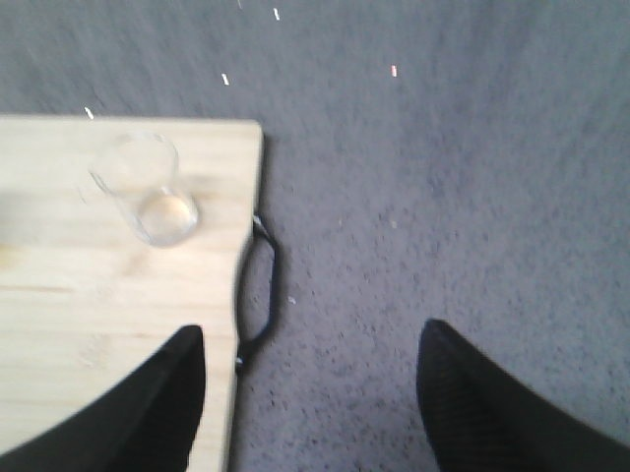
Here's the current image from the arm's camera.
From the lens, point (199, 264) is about 32 centimeters away.
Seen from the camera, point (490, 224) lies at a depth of 35 centimeters.
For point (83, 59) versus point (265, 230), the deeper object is point (83, 59).
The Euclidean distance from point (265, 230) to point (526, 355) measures 19 centimeters.
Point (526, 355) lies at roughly 30 centimeters from the camera.
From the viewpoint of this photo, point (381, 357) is 30 centimeters away.
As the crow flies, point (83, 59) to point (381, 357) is 39 centimeters.
